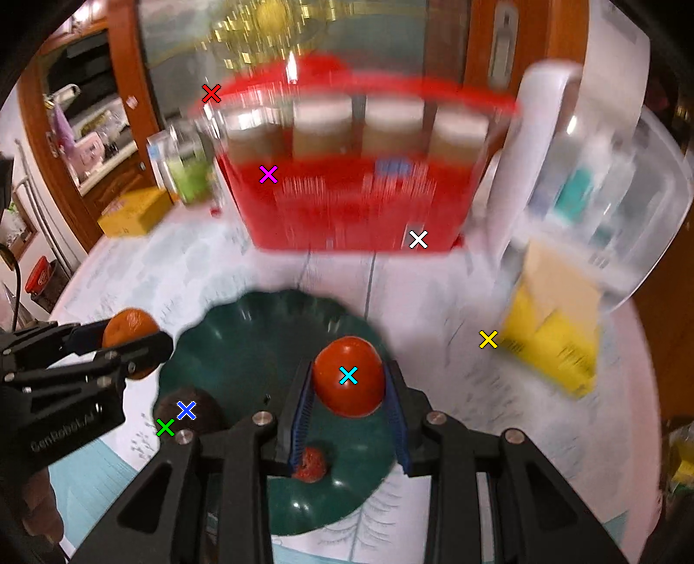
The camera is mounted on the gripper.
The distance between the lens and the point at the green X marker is 0.162 m.
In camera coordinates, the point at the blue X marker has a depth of 0.167 m.
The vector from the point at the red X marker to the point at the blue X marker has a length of 0.296 m.
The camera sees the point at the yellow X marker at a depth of 0.265 m.
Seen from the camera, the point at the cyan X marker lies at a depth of 0.103 m.
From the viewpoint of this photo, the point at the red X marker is 0.181 m away.
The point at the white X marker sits 0.312 m from the camera.
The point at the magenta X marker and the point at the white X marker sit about 0.189 m from each other.
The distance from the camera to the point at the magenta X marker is 0.229 m.
